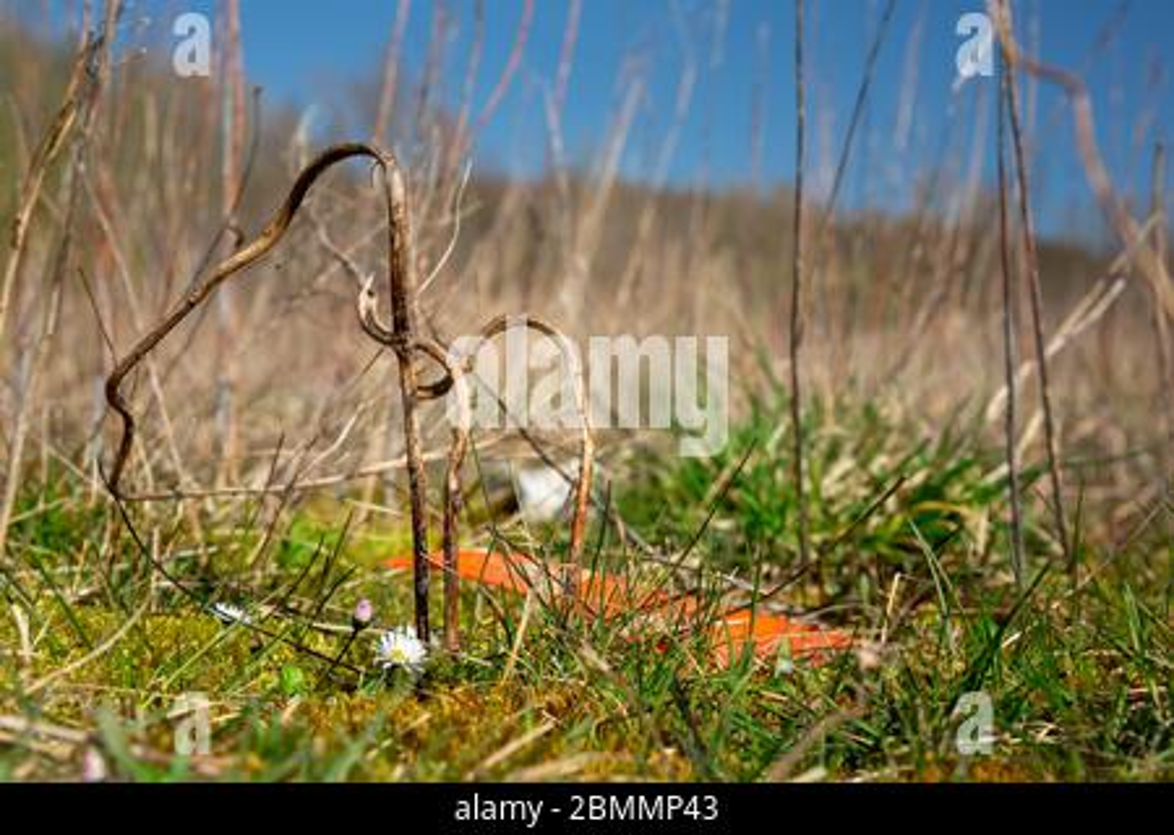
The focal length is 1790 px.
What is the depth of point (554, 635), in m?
0.917
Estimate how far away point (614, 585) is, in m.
0.965
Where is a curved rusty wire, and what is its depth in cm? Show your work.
Pixel: (397, 322)
Endpoints: (303, 170), (418, 635)
Size in pixels = √((418 - 303)² + (635 - 170)²) = 479 px
Actual size ≈ 22.0 cm
Distance = focal length × actual size / size in pixels = 1790 × 22.0 / 479 = 82.2 cm
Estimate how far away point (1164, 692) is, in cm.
88.9
